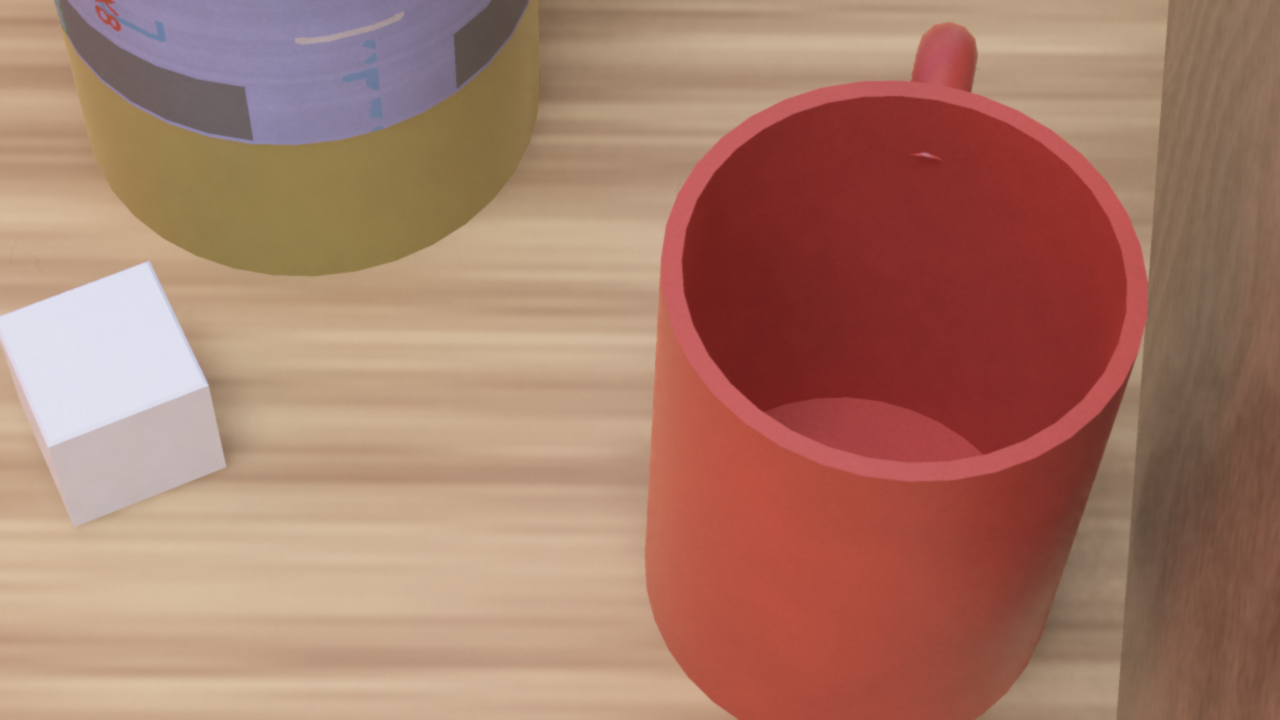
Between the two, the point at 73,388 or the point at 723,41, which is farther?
the point at 723,41

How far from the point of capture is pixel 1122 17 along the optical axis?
519mm

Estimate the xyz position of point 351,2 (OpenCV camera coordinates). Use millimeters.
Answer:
(-47, -58, 419)

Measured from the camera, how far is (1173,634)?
0.386 m

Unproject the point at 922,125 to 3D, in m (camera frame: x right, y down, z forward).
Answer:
(0.043, -0.036, 0.396)

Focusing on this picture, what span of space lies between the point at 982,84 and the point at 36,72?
18.5 cm

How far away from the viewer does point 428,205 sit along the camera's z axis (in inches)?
18.64

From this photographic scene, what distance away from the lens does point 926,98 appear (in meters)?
0.391

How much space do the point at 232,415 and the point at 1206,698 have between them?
19.2 centimetres

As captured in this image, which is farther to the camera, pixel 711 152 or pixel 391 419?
pixel 391 419

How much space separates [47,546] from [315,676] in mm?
54

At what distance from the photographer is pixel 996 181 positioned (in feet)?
1.315

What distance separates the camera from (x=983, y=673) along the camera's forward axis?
418mm

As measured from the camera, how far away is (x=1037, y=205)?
398 mm

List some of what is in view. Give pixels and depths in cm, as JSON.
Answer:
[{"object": "cube", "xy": [112, 393], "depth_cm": 43.2}]

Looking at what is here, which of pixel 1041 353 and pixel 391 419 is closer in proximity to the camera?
pixel 1041 353

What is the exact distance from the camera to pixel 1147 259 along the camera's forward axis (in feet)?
1.596

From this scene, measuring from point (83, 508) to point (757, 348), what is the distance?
4.70 inches
